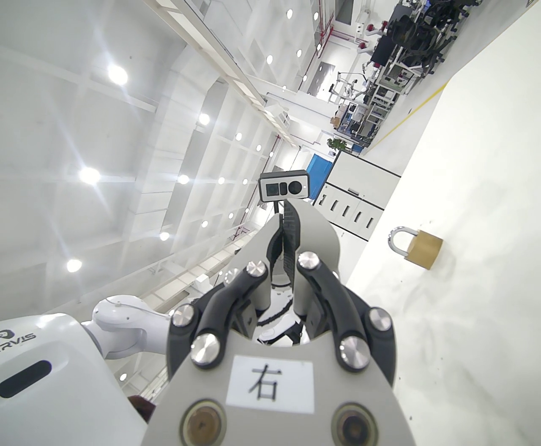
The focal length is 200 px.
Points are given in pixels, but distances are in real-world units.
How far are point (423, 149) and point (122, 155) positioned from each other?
3771 millimetres

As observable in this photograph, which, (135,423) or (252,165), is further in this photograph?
(252,165)

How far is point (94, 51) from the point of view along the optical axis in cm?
214.1

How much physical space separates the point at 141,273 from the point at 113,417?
4.763 m

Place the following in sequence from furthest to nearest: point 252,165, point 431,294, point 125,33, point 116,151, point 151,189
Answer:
point 252,165 > point 151,189 > point 116,151 > point 125,33 > point 431,294

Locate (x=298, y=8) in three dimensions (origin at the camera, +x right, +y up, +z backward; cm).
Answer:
(46.7, 467.8, -445.1)

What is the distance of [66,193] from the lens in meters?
2.519

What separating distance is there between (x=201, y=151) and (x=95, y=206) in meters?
2.098

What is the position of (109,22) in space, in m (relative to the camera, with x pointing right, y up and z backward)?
(-1.999, 2.245, -2.127)

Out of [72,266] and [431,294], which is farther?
[72,266]

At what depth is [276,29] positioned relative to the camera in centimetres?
424.7

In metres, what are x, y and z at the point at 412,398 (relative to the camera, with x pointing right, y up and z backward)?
(0.129, -0.180, -0.183)

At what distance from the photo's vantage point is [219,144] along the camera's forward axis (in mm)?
4565

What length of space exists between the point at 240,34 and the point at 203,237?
4.581 m

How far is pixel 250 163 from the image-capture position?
19.953ft

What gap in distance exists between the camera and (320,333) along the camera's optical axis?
0.243 feet

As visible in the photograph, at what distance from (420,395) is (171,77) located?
4175mm

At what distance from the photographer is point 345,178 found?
64.25 inches

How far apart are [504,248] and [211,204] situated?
548.5 centimetres

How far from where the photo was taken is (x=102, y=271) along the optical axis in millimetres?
3422

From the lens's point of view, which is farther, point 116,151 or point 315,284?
point 116,151

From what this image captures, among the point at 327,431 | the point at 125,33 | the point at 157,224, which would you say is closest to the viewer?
the point at 327,431

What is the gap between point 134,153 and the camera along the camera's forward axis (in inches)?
122.77
